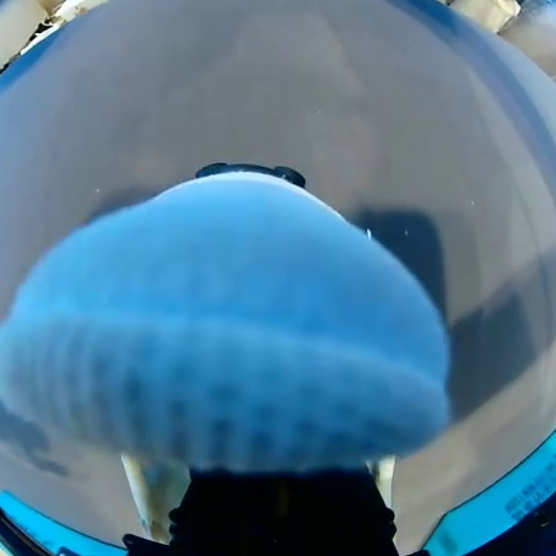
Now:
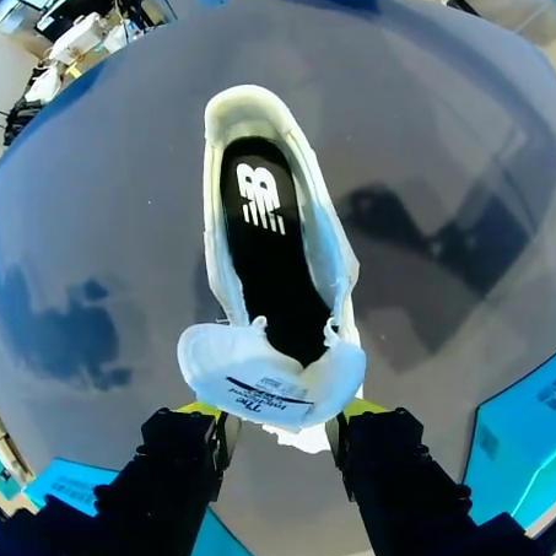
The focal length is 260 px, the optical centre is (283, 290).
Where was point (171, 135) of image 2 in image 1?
[100, 162]
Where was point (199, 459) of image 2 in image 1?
on the gripper
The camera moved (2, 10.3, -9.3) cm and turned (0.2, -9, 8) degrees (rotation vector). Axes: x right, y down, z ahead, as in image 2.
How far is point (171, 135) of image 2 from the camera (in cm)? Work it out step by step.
Same point in image 1: (100, 162)
Lens distortion: too large to triangulate
Depth by eye ~ 22.0 cm
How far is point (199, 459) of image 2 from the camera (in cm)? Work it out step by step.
Same point in image 1: it moves with the camera, so can't triangulate
Depth by eye ~ 6.5 cm
